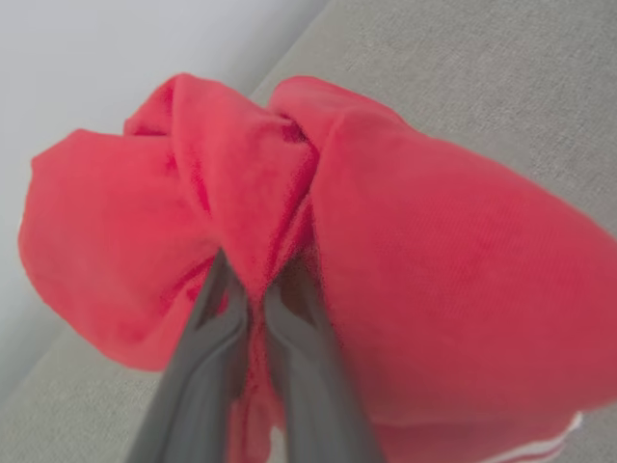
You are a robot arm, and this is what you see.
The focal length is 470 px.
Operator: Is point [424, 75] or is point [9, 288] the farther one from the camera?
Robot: Point [9, 288].
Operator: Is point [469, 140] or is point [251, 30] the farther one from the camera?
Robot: Point [251, 30].
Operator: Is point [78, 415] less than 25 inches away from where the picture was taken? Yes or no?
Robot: Yes.
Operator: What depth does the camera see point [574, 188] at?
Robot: ~14.3 inches.
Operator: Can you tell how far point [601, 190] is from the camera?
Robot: ~14.2 inches.
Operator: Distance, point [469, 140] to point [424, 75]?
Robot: ~2.9 inches.
